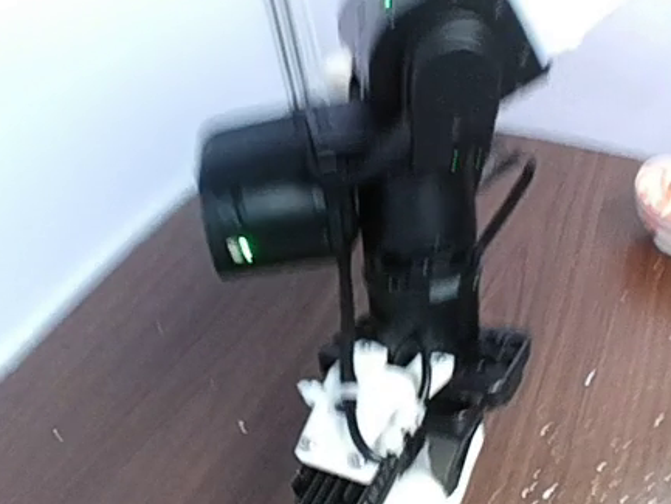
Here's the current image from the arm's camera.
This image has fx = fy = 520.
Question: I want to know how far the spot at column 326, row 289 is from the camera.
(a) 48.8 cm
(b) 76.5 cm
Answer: (a)

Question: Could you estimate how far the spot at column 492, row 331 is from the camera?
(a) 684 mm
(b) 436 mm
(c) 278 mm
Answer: (c)

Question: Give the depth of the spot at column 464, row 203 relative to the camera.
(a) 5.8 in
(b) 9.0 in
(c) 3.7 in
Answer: (b)

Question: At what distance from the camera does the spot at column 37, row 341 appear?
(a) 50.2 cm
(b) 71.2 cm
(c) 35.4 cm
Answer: (a)

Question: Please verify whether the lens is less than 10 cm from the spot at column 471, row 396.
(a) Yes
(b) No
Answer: (b)

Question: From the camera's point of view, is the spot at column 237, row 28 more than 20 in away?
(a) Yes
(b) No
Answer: (a)

